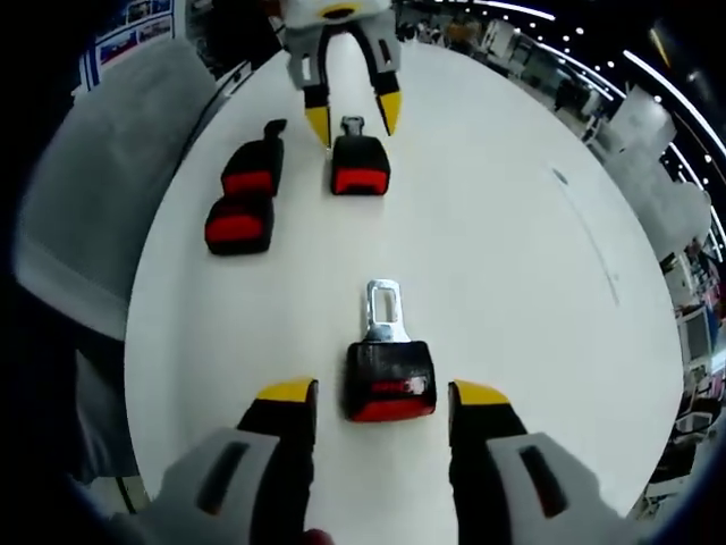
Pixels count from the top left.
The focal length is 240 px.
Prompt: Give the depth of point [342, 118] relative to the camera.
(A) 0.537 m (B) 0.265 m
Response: (B) 0.265 m

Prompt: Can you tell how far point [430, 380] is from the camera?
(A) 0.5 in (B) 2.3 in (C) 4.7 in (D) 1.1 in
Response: (C) 4.7 in

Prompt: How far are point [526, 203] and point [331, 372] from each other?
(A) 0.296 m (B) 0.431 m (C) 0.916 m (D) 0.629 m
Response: (A) 0.296 m

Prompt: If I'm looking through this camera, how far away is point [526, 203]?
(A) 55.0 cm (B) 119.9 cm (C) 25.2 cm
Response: (C) 25.2 cm

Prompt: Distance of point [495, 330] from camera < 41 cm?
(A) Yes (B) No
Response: (A) Yes

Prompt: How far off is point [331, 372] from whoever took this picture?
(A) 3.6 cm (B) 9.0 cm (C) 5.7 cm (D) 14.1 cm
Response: (D) 14.1 cm

